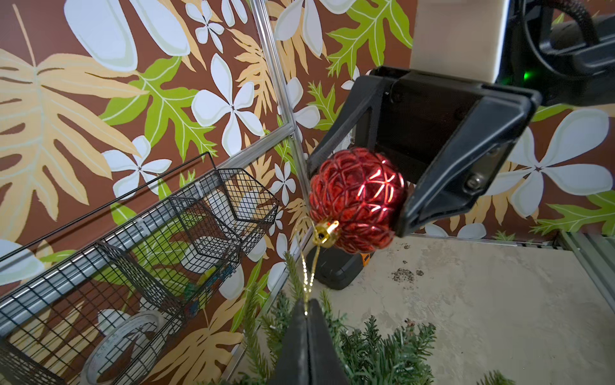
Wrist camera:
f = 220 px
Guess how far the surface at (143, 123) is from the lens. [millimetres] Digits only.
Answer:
373
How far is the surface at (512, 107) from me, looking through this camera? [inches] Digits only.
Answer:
4.1
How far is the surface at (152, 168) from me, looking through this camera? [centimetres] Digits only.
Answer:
38.5
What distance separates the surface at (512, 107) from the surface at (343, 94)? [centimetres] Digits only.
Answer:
58.7
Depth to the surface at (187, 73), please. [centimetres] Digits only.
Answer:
44.3
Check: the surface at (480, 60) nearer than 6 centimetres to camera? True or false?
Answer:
False.
